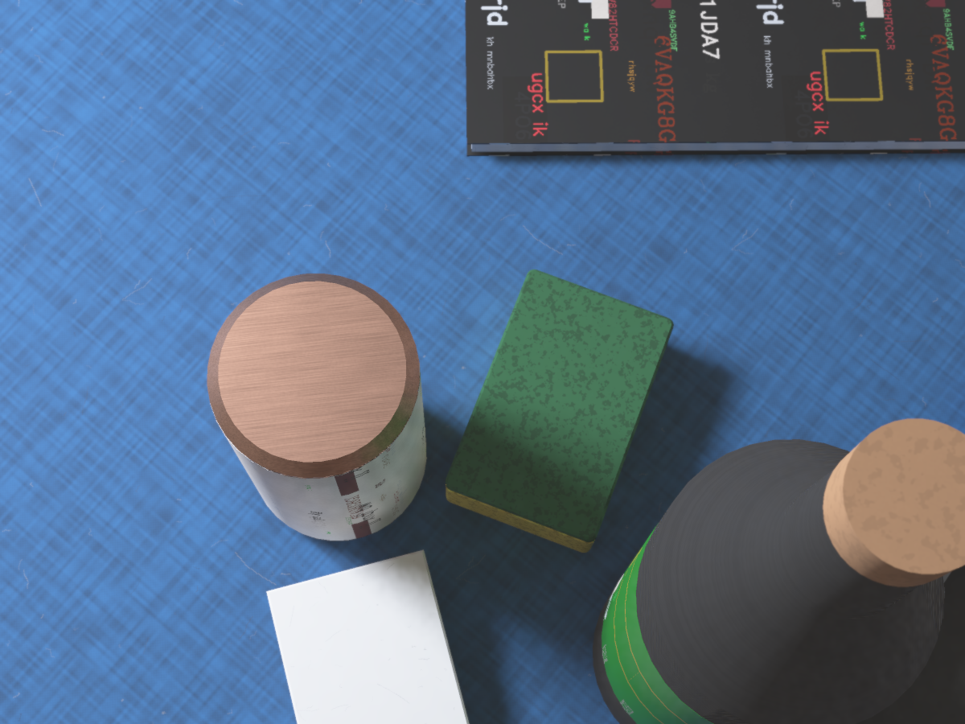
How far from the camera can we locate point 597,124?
638 millimetres

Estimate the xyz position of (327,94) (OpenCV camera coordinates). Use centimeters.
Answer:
(-6.3, -10.9, 65.4)

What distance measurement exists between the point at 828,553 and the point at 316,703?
281 mm

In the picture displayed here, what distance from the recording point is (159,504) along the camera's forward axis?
606 mm

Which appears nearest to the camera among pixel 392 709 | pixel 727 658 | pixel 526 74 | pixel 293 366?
pixel 727 658

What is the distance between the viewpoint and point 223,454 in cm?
61.2

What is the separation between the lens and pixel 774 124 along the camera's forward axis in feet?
2.10

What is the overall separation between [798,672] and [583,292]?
243mm

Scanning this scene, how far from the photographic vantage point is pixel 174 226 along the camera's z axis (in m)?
0.64

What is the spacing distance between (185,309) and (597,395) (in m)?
0.17

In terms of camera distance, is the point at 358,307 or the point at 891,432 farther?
the point at 358,307

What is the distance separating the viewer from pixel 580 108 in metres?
0.64

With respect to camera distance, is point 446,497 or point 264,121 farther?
point 264,121

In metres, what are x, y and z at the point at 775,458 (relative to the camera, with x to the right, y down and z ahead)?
(0.074, 0.024, 0.404)

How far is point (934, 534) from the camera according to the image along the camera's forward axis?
30.3 centimetres

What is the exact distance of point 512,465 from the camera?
22.91 inches

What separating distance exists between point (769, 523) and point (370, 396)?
0.526ft

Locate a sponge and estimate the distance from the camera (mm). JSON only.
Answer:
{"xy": [558, 410], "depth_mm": 588}
